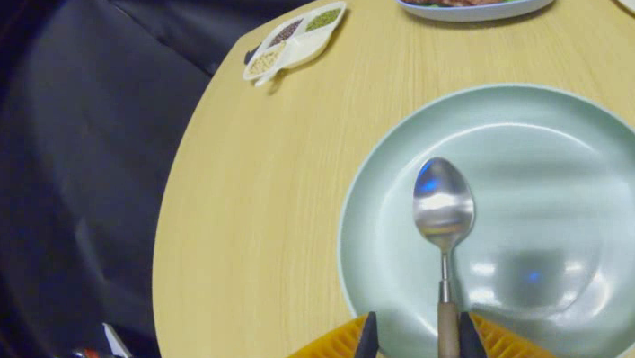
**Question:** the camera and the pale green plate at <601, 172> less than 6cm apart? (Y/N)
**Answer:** N

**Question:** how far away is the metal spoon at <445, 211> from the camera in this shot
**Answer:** Depth: 15.7cm.

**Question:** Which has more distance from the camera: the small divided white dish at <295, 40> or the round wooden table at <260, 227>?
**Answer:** That would be the small divided white dish.

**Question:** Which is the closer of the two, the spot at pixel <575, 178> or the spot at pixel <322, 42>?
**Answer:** The spot at pixel <575, 178>.

